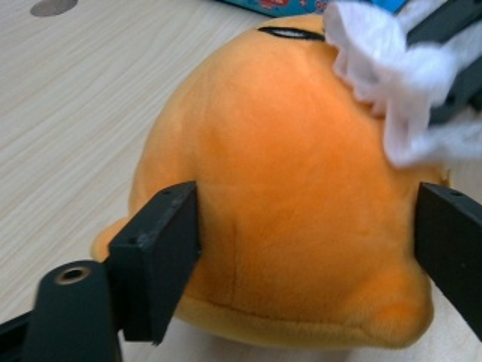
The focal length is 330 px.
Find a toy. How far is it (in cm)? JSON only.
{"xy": [282, 187], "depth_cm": 8.4}
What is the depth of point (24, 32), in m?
0.326
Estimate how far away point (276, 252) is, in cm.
8.5
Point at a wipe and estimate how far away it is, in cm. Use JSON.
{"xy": [410, 91], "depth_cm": 9.5}
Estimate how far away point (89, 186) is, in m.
0.204
